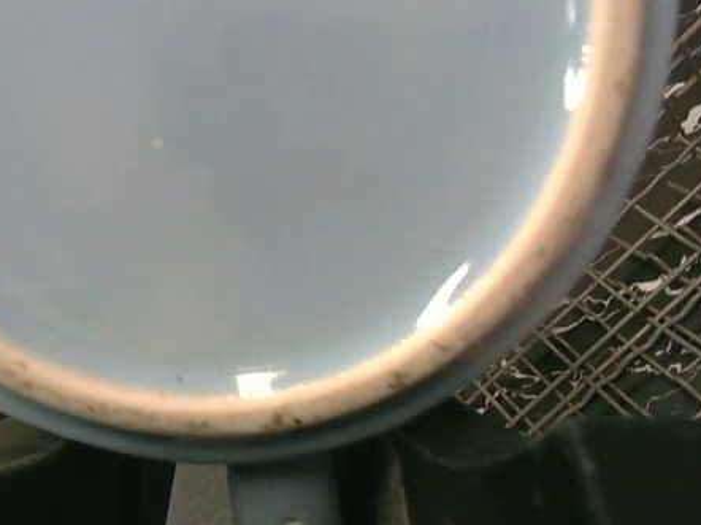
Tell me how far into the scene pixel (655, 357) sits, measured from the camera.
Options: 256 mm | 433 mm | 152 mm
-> 433 mm
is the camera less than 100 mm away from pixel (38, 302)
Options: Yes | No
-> Yes
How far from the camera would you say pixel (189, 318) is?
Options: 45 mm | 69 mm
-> 69 mm
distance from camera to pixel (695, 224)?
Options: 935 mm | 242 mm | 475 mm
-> 475 mm
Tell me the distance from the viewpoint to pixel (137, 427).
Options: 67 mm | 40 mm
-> 67 mm
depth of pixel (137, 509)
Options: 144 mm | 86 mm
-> 86 mm
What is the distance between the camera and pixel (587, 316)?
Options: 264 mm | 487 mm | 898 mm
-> 487 mm
